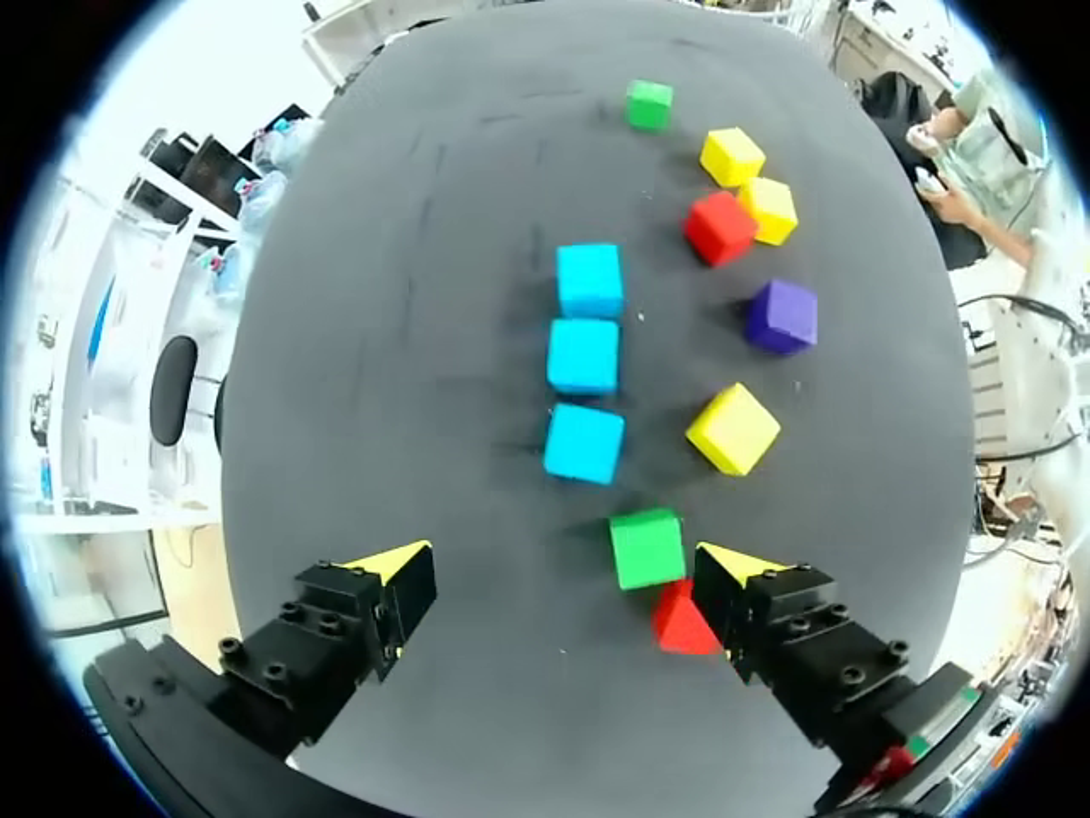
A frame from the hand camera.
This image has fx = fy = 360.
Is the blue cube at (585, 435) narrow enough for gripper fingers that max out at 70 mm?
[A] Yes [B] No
[A]
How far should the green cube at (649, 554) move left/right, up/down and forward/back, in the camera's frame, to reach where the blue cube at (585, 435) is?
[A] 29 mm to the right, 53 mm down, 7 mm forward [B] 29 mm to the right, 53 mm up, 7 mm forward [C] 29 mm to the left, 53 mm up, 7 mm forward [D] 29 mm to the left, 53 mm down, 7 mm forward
[C]
